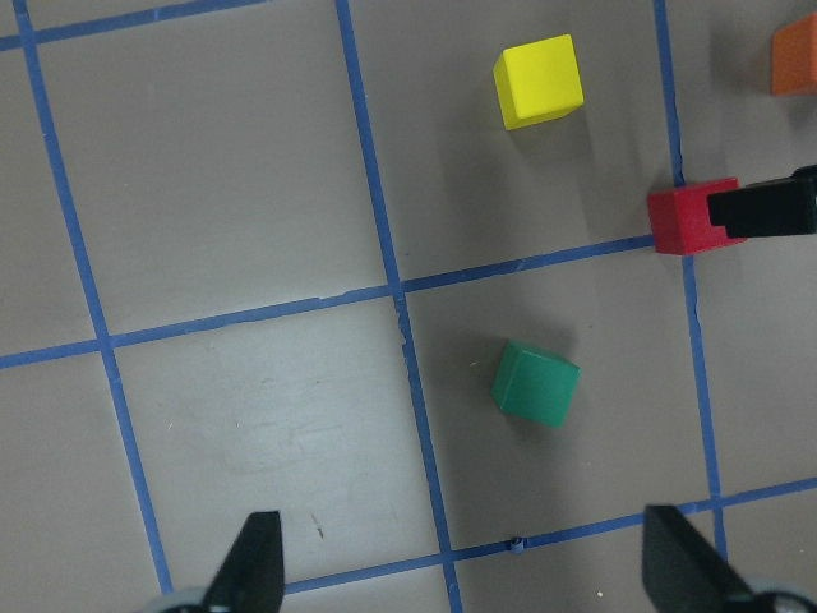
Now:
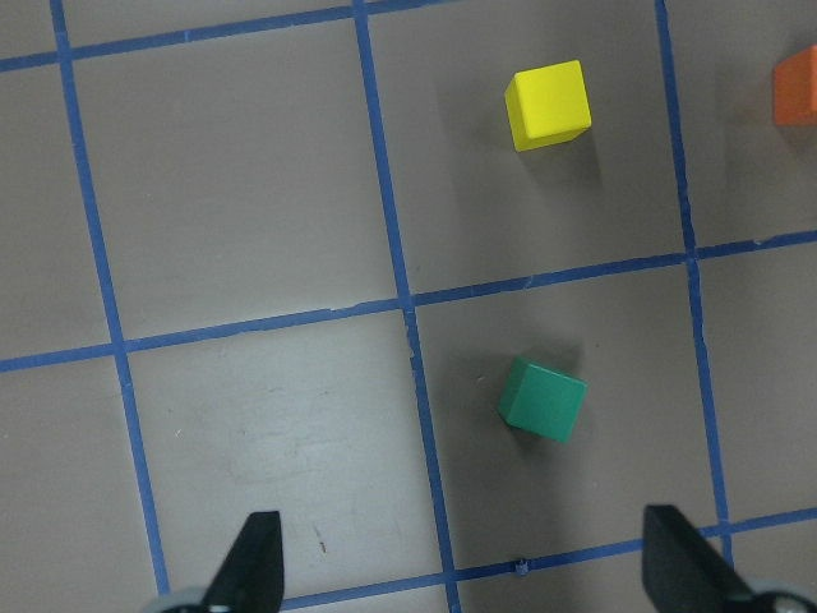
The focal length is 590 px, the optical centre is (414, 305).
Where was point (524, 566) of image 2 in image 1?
[519, 544]
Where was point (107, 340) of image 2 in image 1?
[92, 336]
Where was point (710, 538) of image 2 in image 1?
[703, 512]
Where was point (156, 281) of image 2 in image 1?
[139, 274]
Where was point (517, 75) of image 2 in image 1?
[506, 52]
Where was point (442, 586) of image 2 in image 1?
[439, 567]
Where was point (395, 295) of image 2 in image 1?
[384, 282]
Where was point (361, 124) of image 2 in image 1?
[345, 105]
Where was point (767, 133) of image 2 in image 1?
[764, 105]
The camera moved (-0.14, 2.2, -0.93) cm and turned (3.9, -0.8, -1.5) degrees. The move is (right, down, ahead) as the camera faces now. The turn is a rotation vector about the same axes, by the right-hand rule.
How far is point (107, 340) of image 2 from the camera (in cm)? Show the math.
Same point in image 1: (92, 336)
Lens distortion: small
Without the rotation = (92, 336) rotated by (-3.9, 0.8, 1.5) degrees = (100, 368)
Disparity in y = 368 - 340 = 28 px
Pixels from centre = 368 - 305 = 63 px
Depth = (focal length * move down - pixels from centre * move ahead) / disparity = (590 * 2.2 - 63 * (-0.93)) / 28 = (1298 - (-58.59)) / 28 = 1356.59 / 28 = 48.4 cm
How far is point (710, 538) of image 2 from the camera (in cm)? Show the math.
Same point in image 1: (703, 512)
Lens distortion: small
Without the rotation = (703, 512) rotated by (-3.9, 0.8, 1.5) degrees = (715, 568)
Disparity in y = 568 - 538 = 30 px
Pixels from centre = 568 - 305 = 263 px
Depth = (focal length * move down - pixels from centre * move ahead) / disparity = (590 * 2.2 - 263 * (-0.93)) / 30 = (1298 - (-244.59)) / 30 = 1542.59 / 30 = 51.4 cm
